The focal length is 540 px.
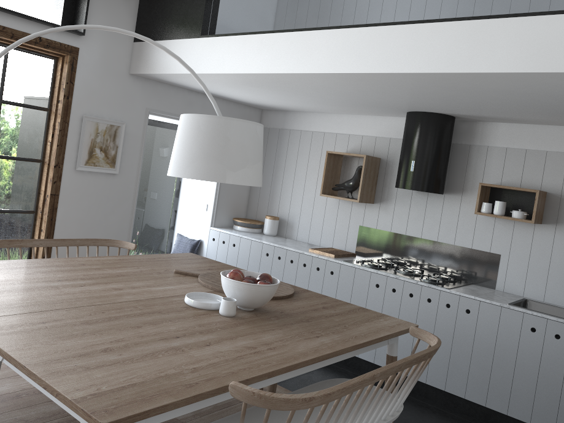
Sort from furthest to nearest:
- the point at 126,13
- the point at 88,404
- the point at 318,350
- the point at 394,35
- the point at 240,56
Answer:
the point at 126,13 → the point at 240,56 → the point at 394,35 → the point at 318,350 → the point at 88,404

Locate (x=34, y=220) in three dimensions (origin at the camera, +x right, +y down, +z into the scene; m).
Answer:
(-2.08, 0.08, 4.47)

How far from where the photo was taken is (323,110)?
5.54 metres

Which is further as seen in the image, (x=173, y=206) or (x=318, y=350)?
(x=173, y=206)

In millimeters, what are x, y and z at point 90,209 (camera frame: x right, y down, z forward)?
(-1694, -15, 4717)

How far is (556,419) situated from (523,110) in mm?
2131

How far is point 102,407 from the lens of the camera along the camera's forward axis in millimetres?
1548

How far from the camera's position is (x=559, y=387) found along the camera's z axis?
12.7ft

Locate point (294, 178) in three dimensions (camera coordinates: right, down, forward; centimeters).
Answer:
(14, -36, 598)

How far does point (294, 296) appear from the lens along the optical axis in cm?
328

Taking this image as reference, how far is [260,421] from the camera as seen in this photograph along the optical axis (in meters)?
2.28

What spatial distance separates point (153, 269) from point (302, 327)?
1.18 meters

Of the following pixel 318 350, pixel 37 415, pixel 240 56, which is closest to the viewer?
pixel 318 350

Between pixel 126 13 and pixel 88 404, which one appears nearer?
pixel 88 404

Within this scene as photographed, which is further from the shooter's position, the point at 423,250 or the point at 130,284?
the point at 423,250

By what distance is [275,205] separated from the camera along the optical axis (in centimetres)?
613

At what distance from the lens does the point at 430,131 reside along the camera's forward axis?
4.65 metres

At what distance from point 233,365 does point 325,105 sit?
11.6ft

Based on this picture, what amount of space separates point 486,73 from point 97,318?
2299 mm

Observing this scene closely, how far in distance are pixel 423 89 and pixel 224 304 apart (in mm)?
2021

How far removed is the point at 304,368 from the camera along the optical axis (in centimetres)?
236

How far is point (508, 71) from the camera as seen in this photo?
2.83 meters

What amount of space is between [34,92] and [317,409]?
3.37 metres
